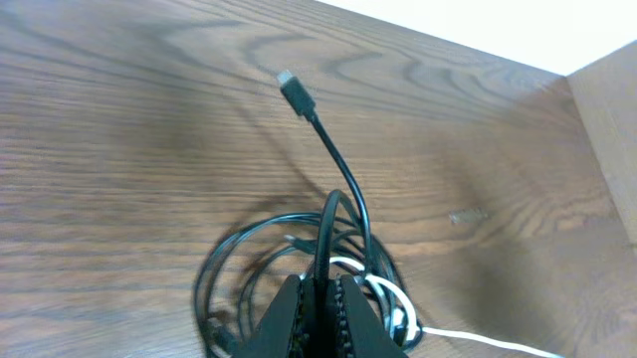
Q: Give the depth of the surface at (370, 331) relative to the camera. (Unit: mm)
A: 63 mm
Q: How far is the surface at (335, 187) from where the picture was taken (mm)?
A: 352 mm
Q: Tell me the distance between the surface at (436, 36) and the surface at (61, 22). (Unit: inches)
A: 19.8 in
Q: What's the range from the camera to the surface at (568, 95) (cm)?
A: 74.1 cm
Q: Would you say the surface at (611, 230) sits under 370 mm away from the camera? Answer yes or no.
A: No
